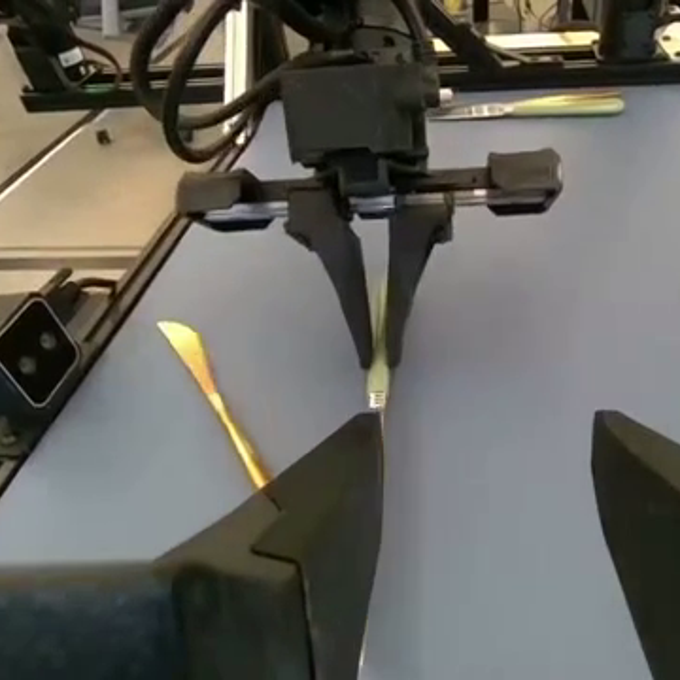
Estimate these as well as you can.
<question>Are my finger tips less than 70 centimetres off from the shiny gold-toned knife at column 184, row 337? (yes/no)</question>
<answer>yes</answer>
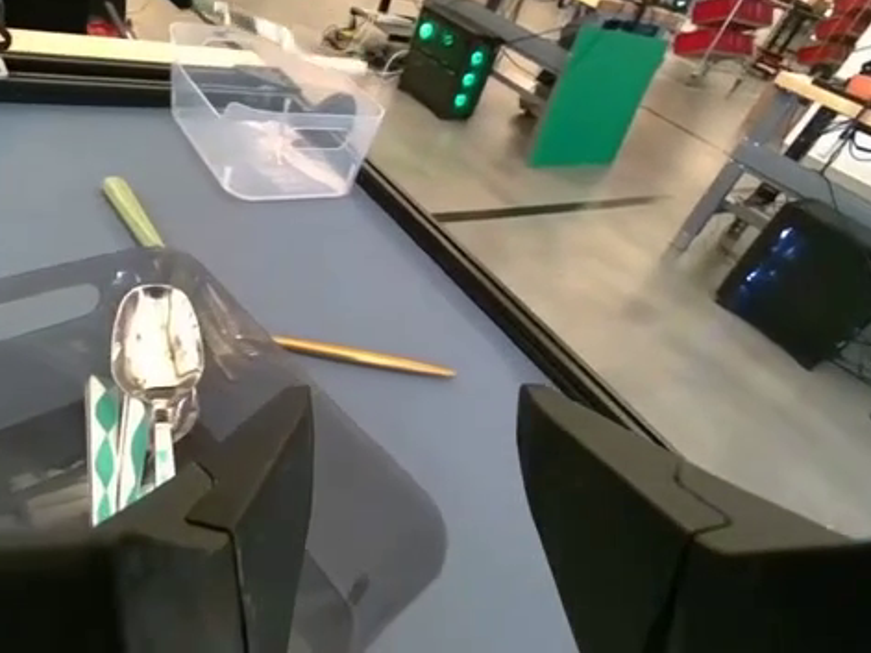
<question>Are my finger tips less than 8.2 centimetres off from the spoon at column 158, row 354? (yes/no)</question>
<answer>no</answer>
